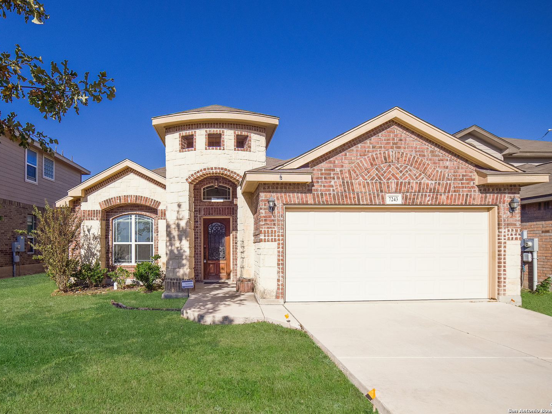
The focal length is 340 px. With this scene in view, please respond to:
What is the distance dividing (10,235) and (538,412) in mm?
20260

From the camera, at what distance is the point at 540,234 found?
39.0 ft

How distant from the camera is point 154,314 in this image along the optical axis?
26.9 feet

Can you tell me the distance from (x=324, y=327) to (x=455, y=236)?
16.4 feet

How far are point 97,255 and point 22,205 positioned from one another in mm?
7892

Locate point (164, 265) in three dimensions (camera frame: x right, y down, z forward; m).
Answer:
(-4.05, 2.10, 12.49)

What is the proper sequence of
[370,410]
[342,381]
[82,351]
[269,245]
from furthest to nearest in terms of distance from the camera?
[269,245]
[82,351]
[342,381]
[370,410]

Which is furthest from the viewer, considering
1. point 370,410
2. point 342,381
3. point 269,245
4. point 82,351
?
point 269,245

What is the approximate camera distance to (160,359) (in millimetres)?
5134

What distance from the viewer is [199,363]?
195 inches

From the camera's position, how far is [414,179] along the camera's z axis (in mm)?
8974

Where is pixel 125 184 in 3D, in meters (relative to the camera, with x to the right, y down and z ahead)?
(-5.63, -0.84, 12.92)

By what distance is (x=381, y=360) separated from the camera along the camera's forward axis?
4.81m

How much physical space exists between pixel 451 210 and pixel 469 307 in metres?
2.51

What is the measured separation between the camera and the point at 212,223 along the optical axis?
43.6ft

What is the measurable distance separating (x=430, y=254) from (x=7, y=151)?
61.9 feet

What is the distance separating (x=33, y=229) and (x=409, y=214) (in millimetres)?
19105

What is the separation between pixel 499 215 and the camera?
8982 millimetres

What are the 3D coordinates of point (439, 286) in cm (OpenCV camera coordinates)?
(437, 213, 910)

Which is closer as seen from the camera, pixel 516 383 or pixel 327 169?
pixel 516 383

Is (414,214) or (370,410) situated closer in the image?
(370,410)

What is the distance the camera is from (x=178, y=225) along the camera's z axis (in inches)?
428

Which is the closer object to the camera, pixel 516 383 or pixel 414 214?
pixel 516 383
